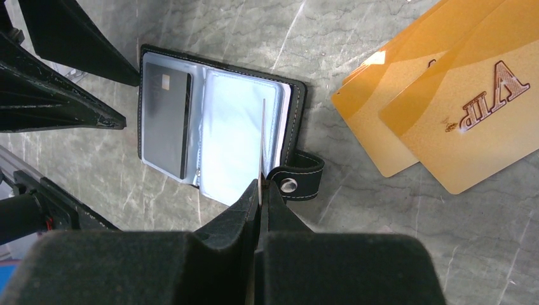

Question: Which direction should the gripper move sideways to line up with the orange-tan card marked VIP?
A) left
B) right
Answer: B

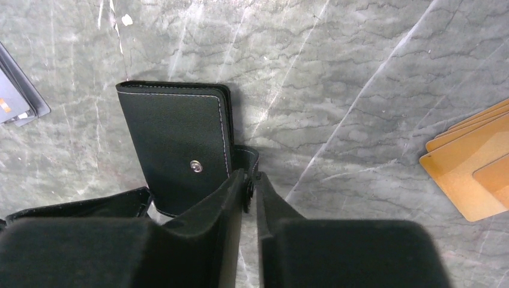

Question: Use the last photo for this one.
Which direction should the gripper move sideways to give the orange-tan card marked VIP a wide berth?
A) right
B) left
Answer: B

